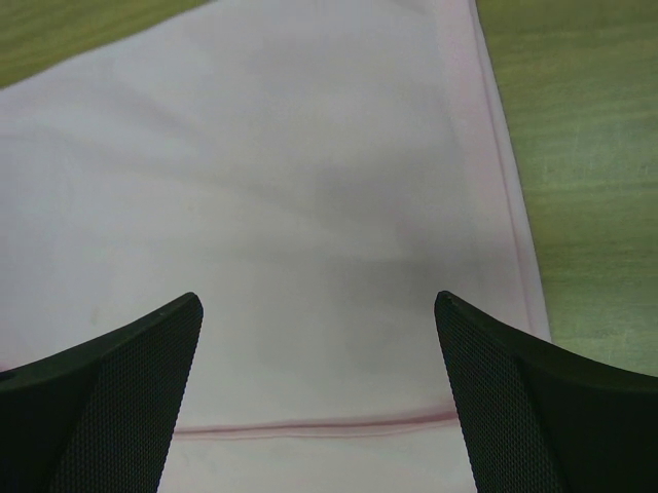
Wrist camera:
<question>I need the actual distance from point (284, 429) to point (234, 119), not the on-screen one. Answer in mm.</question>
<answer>Point (284, 429) and point (234, 119) are 189 mm apart.</answer>
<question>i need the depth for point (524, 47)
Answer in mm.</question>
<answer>Point (524, 47) sits 173 mm from the camera.</answer>
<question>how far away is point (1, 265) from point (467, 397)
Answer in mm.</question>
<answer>The direct distance between point (467, 397) and point (1, 265) works out to 371 mm.</answer>
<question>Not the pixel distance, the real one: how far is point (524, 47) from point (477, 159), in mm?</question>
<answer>Taking depth into account, point (524, 47) and point (477, 159) are 51 mm apart.</answer>
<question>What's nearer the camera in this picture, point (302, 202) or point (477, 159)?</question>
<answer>Checking point (302, 202) against point (477, 159), the one with less depth is point (477, 159).</answer>
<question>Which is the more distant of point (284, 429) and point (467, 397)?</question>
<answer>Given point (284, 429) and point (467, 397), the farther one from the lens is point (284, 429).</answer>
